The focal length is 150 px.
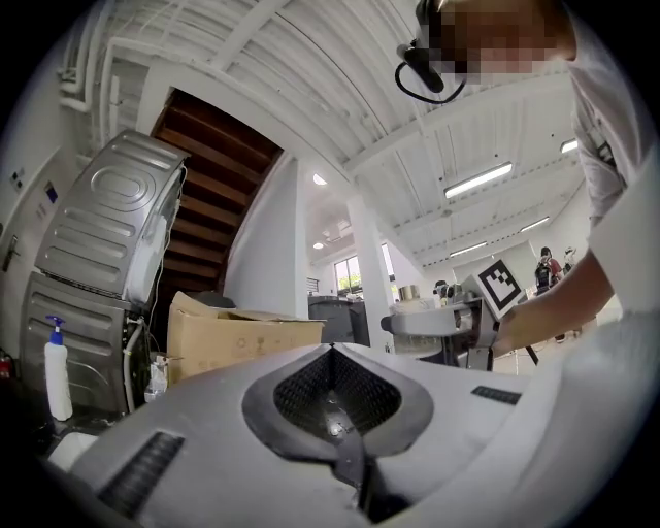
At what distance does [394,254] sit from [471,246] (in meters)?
2.79

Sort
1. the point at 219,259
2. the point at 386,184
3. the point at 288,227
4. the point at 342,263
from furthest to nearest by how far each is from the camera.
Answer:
the point at 342,263 > the point at 386,184 > the point at 219,259 > the point at 288,227

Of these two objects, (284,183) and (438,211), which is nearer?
(284,183)

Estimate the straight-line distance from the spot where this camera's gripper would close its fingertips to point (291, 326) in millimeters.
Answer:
478

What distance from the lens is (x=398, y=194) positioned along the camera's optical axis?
2343mm

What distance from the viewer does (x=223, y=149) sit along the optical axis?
1.18 meters

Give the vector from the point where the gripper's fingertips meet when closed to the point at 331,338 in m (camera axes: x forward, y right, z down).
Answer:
(1.017, 0.002, 0.527)

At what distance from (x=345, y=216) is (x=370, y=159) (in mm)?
3013

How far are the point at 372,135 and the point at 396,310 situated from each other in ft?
6.62

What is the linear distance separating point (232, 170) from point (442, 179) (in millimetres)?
2915

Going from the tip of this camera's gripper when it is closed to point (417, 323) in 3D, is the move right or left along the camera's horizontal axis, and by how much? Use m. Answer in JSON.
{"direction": "right", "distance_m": 0.088}

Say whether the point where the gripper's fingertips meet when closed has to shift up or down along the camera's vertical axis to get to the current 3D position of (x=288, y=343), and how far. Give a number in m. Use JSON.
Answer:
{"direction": "down", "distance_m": 0.232}

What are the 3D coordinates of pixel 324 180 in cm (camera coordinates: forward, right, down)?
(173.5, -7.1, -99.1)

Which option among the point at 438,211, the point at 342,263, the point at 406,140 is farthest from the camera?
the point at 342,263

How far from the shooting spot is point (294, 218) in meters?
1.13

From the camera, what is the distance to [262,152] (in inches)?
53.61

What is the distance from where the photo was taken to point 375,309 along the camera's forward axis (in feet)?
4.76

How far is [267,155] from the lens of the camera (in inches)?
55.44

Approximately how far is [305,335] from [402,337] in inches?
18.36

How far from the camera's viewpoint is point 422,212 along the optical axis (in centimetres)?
277.1

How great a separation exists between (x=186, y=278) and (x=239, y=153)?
1.85m

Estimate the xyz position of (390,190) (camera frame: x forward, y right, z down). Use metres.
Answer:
(2.264, 0.960, -1.174)

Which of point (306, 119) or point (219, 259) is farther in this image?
point (219, 259)

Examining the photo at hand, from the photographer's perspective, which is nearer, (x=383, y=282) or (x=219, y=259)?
(x=383, y=282)

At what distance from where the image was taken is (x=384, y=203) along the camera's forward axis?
2551 millimetres

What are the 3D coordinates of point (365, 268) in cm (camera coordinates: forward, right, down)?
(163.2, 37.7, 5.5)

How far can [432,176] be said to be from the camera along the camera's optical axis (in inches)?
77.53
